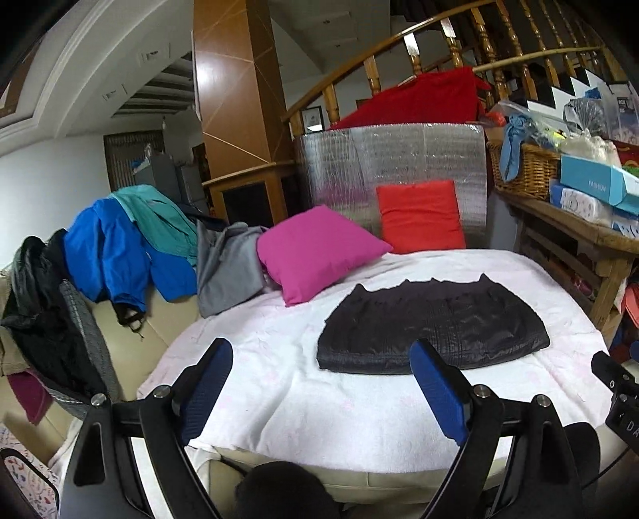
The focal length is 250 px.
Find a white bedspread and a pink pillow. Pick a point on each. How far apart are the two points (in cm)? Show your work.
White bedspread: at (278, 408), depth ≈ 42.1 cm
Pink pillow: at (311, 249), depth ≈ 80.9 cm
Offset across the image ≈ 34.4 cm
Depth offset = 80.9 − 42.1 = 38.8 cm
Straight-line distance = √(offset across the image² + depth offset²) = √(34.4² + 38.8²) = 51.9 cm
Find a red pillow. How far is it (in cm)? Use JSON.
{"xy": [420, 215], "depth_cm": 105.9}
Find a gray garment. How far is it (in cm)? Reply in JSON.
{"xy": [229, 267], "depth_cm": 87.8}
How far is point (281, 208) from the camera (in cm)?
117.0
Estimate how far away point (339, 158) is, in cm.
117.4
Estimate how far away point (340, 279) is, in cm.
86.2
